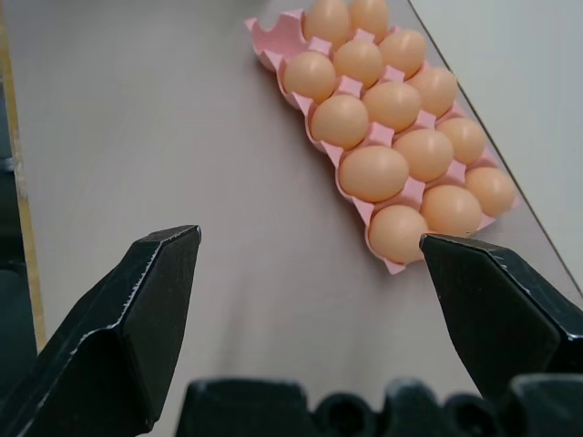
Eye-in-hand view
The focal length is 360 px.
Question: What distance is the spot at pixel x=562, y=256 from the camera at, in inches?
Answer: 11.7 in.

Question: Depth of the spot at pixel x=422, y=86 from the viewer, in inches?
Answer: 11.3 in.

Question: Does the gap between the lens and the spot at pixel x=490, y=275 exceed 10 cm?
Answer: No.

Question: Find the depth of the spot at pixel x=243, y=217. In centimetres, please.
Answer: 24.7 cm.

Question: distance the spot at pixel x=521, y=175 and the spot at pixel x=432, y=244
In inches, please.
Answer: 11.4 in.

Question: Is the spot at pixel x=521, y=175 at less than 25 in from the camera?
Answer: Yes.

